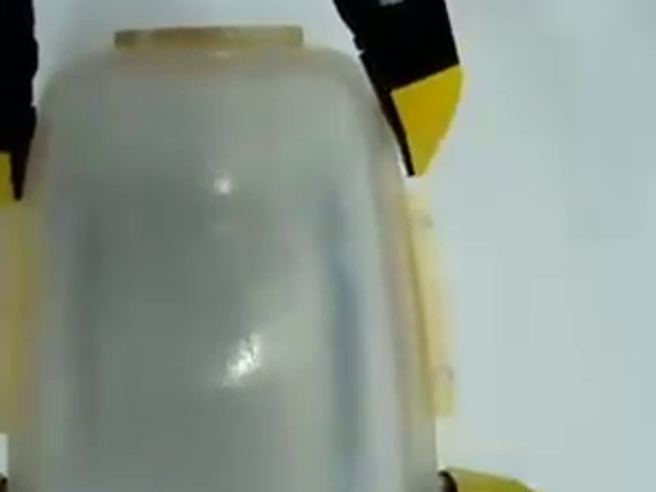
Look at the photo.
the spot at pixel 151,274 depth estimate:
0.15 m
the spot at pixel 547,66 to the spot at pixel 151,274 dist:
0.29 m
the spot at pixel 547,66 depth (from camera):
0.28 m
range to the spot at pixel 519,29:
0.29 m
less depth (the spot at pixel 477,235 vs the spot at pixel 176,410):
the spot at pixel 176,410
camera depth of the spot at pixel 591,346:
0.21 m
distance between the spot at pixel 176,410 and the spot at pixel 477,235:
0.16 m
